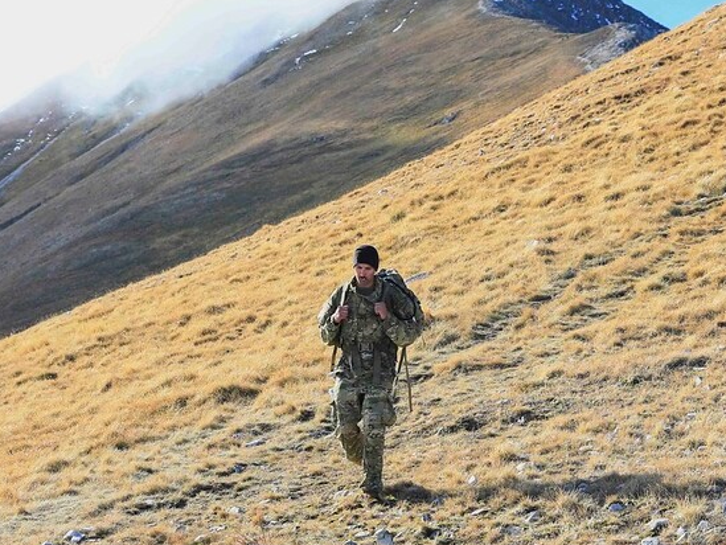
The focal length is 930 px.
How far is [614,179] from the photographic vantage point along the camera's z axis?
25.8 meters

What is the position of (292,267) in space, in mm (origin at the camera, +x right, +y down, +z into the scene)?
(-2179, -144, 28893)

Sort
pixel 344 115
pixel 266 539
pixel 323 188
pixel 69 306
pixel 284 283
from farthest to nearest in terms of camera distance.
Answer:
pixel 344 115 > pixel 323 188 > pixel 69 306 > pixel 284 283 > pixel 266 539

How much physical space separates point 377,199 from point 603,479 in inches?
1086

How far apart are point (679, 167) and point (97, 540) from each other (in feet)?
62.2

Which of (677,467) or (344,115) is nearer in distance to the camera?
(677,467)

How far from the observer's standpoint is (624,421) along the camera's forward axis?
12003 mm

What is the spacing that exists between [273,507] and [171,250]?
46151 millimetres

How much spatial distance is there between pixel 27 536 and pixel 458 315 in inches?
379

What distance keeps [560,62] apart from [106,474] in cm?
5870

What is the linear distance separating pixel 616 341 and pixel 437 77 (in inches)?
2650

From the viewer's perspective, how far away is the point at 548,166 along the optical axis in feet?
98.9

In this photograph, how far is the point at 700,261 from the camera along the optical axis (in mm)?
18235

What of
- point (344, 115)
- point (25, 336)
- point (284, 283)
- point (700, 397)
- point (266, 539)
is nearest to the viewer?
point (266, 539)

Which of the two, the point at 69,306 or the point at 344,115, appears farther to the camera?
the point at 344,115

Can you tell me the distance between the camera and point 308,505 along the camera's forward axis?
11279 mm

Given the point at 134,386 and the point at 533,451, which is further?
the point at 134,386

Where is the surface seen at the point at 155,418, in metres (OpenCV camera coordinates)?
(-3.81, 2.68, 16.93)

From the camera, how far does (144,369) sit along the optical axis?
21.6 metres

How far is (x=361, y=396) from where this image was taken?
1147 cm

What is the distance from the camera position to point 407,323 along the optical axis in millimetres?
11320

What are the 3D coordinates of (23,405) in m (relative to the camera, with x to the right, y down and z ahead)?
(-8.07, 3.16, 21.73)

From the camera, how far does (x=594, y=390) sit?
13530mm
